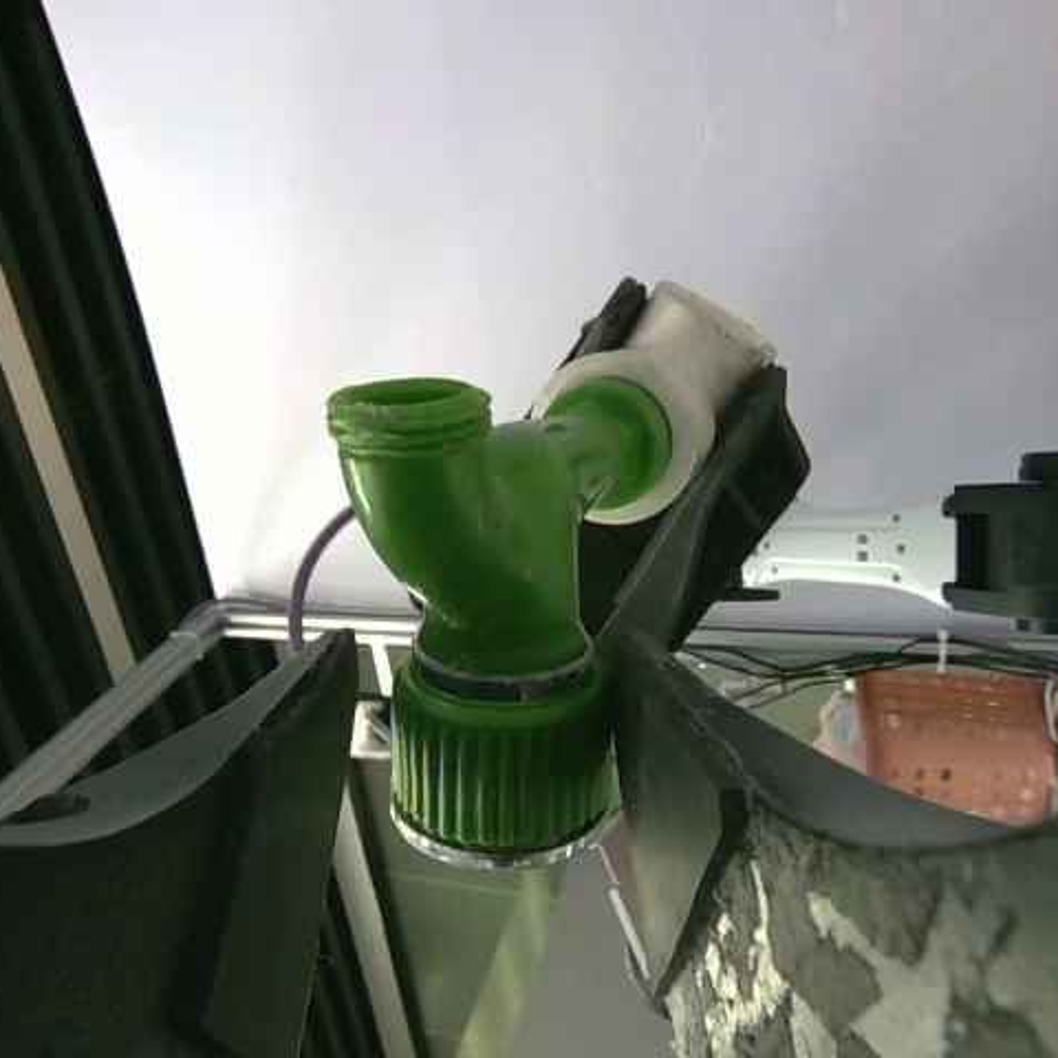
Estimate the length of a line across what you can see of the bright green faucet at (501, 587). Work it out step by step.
Physical size ≈ 6.9 cm
Opposite edges: (500, 427), (504, 866)
Size in pixels = sqrt((504 - 500)^2 + (866 - 427)^2) = 439 px
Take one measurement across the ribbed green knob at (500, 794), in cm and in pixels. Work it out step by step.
Physical size ≈ 2.6 cm
Opposite edges: (498, 865), (504, 702)
Size in pixels = sqrt((504 - 498)^2 + (865 - 702)^2) = 163 px
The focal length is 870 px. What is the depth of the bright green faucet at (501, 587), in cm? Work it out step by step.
Distance from the camera = focal length * physical size / size in pixels = 870 * 6.9 / 439 = 13.7 cm
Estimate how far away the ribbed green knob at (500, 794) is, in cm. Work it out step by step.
Distance from the camera = focal length * physical size / size in pixels = 870 * 2.6 / 163 = 13.9 cm
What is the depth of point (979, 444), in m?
0.715
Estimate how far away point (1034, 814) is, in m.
0.819
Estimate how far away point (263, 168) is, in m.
0.799
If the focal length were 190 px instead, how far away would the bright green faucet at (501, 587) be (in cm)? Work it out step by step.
Distance from the camera = focal length * physical size / size in pixels = 190 * 6.9 / 439 = 3.0 cm
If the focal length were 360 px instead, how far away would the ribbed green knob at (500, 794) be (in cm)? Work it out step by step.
Distance from the camera = focal length * physical size / size in pixels = 360 * 2.6 / 163 = 5.7 cm
